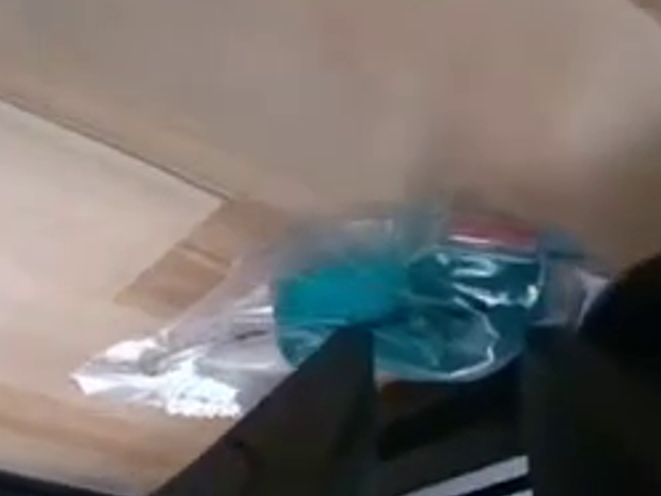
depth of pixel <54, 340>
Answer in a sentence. Pixel <54, 340> is at a depth of 14.7 cm.
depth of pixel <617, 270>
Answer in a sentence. Pixel <617, 270> is at a depth of 11.8 cm.
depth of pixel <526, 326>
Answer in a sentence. Pixel <526, 326> is at a depth of 11.3 cm.
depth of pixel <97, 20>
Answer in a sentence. Pixel <97, 20> is at a depth of 8.4 cm.
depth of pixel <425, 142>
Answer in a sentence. Pixel <425, 142> is at a depth of 9.7 cm.
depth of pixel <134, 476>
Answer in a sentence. Pixel <134, 476> is at a depth of 20.5 cm.
